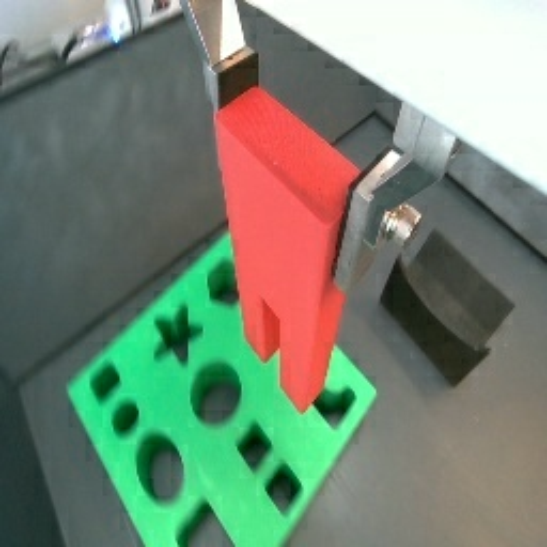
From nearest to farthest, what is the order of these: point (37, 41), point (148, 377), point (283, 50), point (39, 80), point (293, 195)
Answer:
point (293, 195) < point (148, 377) < point (39, 80) < point (283, 50) < point (37, 41)

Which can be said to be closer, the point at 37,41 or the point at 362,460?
the point at 362,460

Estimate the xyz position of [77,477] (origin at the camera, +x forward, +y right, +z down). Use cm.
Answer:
(35.5, -20.3, 16.2)

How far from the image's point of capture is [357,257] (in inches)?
4.80

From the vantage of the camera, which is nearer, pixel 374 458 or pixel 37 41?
pixel 374 458

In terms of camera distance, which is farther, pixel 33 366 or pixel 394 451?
pixel 33 366

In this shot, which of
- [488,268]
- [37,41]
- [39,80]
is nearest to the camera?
[39,80]

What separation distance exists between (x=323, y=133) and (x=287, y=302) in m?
0.45

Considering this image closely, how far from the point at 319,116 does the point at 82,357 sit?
1.460 feet

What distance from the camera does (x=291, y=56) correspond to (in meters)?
0.52

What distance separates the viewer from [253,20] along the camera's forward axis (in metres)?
0.49

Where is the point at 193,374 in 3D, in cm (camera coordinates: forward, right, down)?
(35.3, -7.8, 7.8)

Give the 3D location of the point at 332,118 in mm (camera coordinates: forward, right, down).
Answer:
(570, 111, -202)

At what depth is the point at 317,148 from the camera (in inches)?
5.31

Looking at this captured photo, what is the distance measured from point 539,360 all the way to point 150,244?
0.51 m

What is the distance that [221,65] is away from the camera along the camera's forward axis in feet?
0.47

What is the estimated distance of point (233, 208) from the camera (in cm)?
17.0

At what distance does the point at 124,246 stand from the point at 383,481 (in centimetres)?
37.7

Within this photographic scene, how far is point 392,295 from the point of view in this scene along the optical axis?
16.75 inches

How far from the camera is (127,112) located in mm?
419

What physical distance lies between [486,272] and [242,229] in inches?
17.37

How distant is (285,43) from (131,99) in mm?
244

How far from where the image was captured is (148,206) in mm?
447
